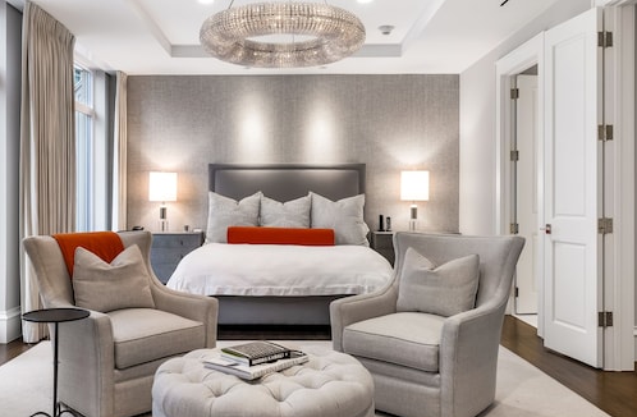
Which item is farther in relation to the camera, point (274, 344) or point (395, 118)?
point (395, 118)

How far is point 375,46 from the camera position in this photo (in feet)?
19.0

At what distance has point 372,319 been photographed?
2933 millimetres

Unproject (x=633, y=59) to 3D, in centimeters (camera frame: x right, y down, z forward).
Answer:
(202, -96, 361)

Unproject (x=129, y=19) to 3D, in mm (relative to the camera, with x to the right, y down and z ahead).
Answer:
(-1585, -1585, 4436)

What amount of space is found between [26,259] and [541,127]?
4.04 m

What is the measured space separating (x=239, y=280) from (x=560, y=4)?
10.5ft

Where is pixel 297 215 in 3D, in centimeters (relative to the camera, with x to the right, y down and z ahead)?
(-23, 7, 570)

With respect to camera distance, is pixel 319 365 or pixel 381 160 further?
pixel 381 160

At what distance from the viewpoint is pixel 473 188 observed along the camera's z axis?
5999 millimetres

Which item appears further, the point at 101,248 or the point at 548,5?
the point at 548,5

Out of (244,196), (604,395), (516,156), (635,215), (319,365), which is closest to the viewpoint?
(319,365)

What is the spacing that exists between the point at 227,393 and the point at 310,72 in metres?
4.96

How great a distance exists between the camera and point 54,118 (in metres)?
4.32

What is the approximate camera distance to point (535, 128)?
5164mm

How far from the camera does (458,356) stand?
248 centimetres

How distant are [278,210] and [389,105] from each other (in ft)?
6.26

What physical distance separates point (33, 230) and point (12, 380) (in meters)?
1.30

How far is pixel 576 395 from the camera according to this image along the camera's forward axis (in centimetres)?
307

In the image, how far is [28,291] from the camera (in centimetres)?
401

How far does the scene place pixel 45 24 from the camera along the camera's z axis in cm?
418

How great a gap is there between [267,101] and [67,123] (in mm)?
2455

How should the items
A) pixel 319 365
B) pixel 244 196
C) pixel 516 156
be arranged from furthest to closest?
pixel 244 196 > pixel 516 156 > pixel 319 365
